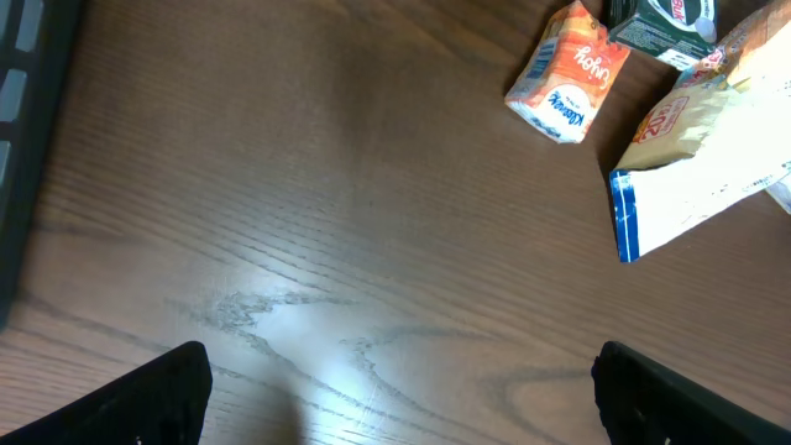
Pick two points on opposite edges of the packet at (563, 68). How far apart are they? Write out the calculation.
Real span ≈ 5.2 cm
Endpoints: (534, 52), (606, 93)
Apparent span = √((606 − 534)² + (93 − 52)²) = 83 px
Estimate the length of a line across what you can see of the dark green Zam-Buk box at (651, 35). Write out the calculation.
Real span ≈ 6.2 cm
Endpoints: (609, 35), (714, 35)
Apparent span = 714 − 609 = 105 px
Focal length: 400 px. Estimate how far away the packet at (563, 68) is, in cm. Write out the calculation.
Depth = focal length × real span ÷ apparent span = 400 × 5.2 ÷ 83 = 25.1 cm
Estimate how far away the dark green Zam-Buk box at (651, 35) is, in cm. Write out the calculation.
Depth = focal length × real span ÷ apparent span = 400 × 6.2 ÷ 105 = 23.6 cm
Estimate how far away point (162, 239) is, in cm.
26.5
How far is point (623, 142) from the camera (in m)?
0.29
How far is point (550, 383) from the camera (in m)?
0.32
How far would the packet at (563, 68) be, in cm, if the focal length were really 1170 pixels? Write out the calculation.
Depth = focal length × real span ÷ apparent span = 1170 × 5.2 ÷ 83 = 73.3 cm
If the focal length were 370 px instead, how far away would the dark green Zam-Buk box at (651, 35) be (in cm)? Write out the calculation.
Depth = focal length × real span ÷ apparent span = 370 × 6.2 ÷ 105 = 21.8 cm
